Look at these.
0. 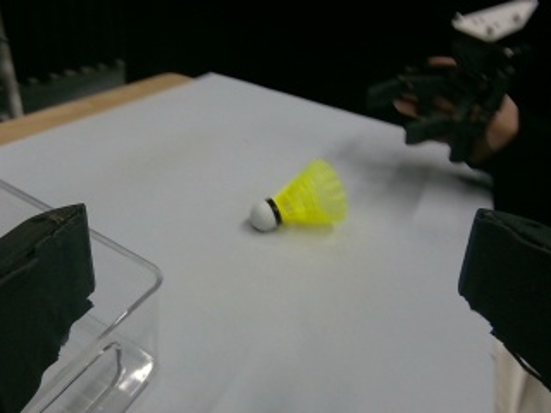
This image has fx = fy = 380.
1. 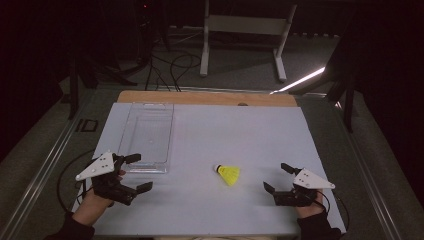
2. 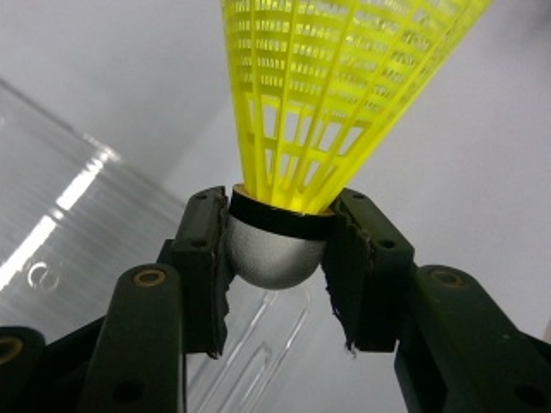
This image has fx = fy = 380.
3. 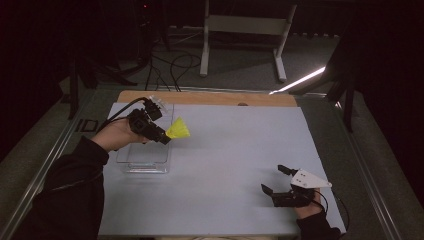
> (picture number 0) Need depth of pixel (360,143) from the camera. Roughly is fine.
Somewhere near 564 millimetres.
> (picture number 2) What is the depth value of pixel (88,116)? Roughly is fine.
Close to 238 millimetres.
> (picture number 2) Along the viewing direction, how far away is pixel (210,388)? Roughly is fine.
The camera is 232 millimetres from pixel (210,388).
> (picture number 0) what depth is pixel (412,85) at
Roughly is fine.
Depth: 442 millimetres.
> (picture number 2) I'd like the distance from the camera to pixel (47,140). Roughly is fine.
About 230 millimetres.
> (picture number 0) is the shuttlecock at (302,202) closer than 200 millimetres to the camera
no
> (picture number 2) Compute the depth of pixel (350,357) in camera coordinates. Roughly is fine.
I'd estimate 255 millimetres.
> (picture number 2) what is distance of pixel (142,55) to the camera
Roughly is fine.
I'd estimate 251 millimetres.
